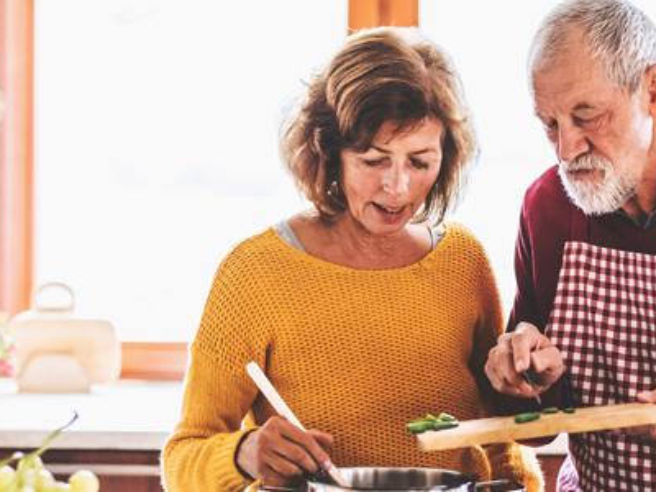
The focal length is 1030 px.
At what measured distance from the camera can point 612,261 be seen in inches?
50.1

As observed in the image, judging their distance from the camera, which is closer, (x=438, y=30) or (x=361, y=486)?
(x=361, y=486)

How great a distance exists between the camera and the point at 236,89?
8.98 feet

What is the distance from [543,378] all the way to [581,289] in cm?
17

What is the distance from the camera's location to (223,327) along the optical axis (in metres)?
1.27

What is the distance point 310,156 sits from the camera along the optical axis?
1.29 meters

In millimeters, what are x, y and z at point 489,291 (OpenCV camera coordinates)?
(217, 60, 1370)

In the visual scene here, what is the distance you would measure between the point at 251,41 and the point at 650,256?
1690 millimetres

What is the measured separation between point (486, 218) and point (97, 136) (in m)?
1.05

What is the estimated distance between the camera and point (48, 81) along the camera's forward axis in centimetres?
280

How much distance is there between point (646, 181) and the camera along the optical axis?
4.15 feet

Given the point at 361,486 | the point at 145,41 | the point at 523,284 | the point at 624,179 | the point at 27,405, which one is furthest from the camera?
the point at 145,41

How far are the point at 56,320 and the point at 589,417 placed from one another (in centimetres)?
180

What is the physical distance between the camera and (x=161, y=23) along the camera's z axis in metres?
2.76

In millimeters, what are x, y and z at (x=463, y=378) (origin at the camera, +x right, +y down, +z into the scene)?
(170, 165, 1283)

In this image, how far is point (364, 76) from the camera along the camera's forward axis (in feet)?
3.94

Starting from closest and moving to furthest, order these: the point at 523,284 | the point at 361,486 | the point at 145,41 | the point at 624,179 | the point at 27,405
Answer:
the point at 361,486, the point at 624,179, the point at 523,284, the point at 27,405, the point at 145,41

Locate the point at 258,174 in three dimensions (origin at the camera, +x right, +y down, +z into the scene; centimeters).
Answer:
(-18, -19, 273)

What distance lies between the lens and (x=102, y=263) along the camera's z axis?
279 centimetres

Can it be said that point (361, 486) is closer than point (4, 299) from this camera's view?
Yes

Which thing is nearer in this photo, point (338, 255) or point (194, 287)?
point (338, 255)

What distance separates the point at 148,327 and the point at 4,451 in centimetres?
72

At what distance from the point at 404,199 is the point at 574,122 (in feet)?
0.72
